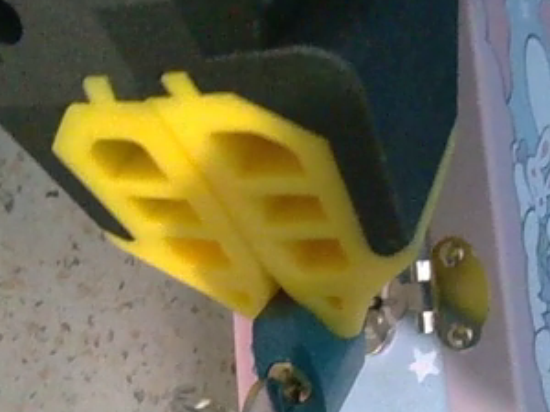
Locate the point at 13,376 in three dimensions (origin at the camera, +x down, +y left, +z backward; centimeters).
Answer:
(3.9, 6.0, -16.3)

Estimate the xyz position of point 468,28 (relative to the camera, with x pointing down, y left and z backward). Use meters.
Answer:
(-0.037, -0.041, -0.152)

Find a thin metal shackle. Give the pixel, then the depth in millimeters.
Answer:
[380, 330], 147 millimeters

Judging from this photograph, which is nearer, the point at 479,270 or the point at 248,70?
the point at 248,70

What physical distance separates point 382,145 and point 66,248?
0.120 m

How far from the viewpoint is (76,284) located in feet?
0.583

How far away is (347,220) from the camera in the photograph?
0.302 ft

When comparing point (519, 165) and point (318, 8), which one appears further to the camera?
point (519, 165)

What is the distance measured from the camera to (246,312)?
12.5 centimetres

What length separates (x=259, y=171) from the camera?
0.088m

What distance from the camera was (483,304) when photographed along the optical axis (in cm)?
14.2

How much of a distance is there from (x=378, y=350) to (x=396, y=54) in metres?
0.084

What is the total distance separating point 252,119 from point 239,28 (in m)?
0.013

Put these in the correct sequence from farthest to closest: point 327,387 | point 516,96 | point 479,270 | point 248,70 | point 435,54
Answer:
1. point 516,96
2. point 479,270
3. point 327,387
4. point 435,54
5. point 248,70

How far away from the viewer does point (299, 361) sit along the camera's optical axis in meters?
0.116

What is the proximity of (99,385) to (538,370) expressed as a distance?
0.102 m

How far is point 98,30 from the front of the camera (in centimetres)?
7.5

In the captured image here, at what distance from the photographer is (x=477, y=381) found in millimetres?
142
